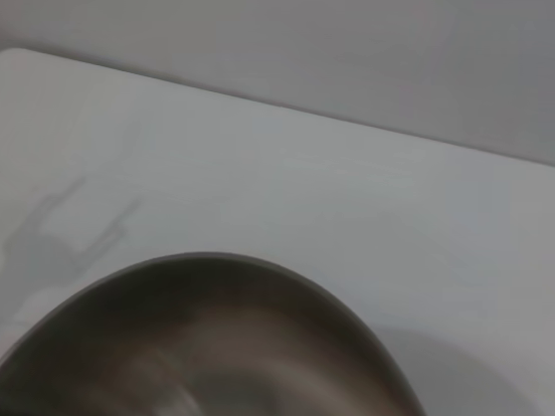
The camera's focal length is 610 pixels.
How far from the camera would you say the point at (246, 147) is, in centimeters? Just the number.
50.2
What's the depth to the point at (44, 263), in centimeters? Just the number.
46.0
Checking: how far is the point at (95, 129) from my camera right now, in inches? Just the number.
21.9
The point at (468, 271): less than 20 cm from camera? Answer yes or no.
No.
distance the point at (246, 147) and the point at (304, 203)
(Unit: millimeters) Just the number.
83
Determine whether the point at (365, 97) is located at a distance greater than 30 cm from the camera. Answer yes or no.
Yes.
